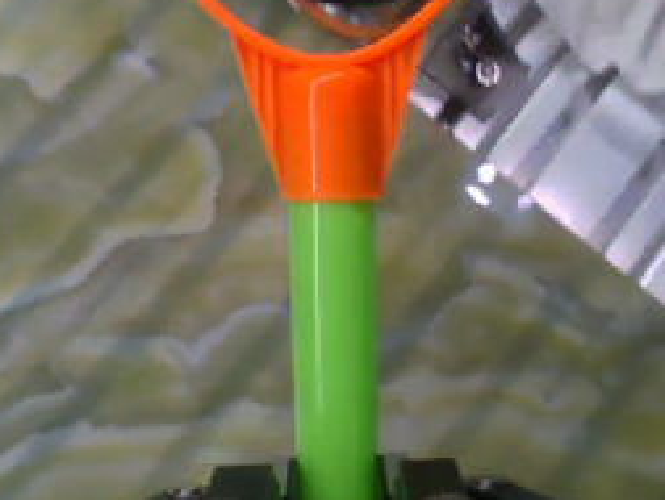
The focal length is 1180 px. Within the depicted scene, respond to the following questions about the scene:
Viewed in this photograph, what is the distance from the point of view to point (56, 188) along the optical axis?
0.45m

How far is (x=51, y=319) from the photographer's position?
44.7 centimetres

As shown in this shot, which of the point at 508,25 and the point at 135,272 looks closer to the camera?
the point at 135,272

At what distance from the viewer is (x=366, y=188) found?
0.15m

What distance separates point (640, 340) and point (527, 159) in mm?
85

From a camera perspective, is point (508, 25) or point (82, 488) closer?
point (82, 488)

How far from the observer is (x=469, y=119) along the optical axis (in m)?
0.48

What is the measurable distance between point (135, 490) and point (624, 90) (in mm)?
250

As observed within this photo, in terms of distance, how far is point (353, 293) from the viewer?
0.493 feet

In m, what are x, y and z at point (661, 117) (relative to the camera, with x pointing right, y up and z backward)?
(0.136, 0.055, -0.487)

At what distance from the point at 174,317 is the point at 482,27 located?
0.16 metres

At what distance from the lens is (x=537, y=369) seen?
468 mm

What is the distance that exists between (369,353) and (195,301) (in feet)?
1.01

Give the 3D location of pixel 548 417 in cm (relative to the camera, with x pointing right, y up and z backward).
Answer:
(8.4, -6.4, -46.6)

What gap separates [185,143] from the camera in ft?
1.51

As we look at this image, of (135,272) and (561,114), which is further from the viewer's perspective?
(561,114)

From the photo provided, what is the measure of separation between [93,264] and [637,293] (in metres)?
0.21

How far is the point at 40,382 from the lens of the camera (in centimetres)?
44.4

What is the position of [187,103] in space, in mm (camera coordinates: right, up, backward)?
(-57, 57, -462)

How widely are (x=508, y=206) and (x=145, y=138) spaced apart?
0.15m

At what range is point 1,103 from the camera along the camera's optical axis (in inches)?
17.82
